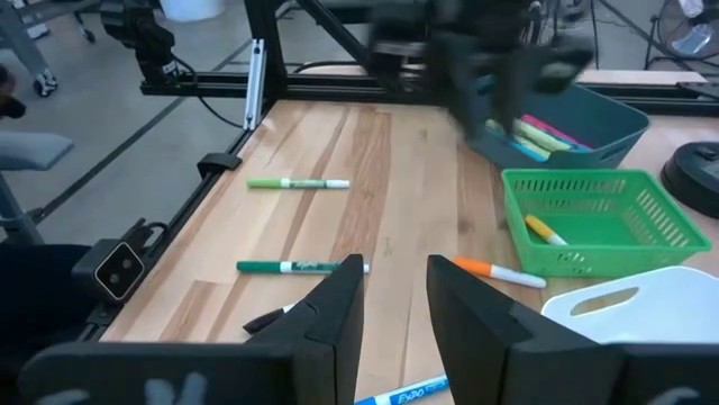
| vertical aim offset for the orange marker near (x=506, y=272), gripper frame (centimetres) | down by 12.7 |
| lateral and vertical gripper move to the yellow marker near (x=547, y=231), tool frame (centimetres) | right by 18.8, down by 10.6 |
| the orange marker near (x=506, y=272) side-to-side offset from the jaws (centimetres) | right by 12.8 |
